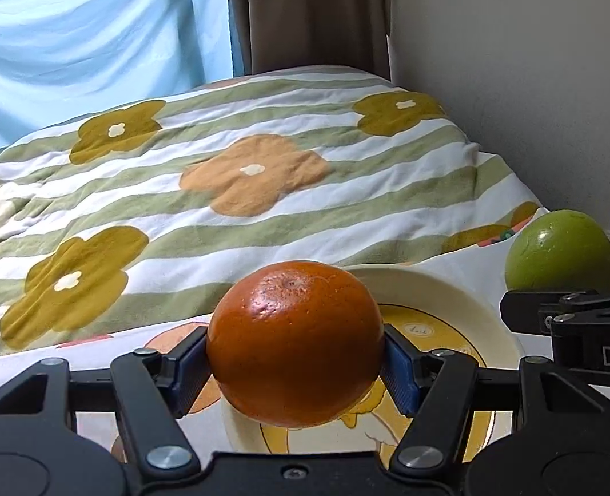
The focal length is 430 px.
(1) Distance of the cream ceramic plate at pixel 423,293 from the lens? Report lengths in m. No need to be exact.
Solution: The depth is 0.32 m.
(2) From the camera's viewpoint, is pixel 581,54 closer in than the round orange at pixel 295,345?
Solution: no
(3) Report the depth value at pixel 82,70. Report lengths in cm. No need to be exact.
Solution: I'd estimate 126 cm.
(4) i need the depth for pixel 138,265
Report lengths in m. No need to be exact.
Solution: I'd estimate 0.64 m.
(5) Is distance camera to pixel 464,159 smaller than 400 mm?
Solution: no
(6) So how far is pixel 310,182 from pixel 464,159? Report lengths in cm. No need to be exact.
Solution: roughly 30 cm
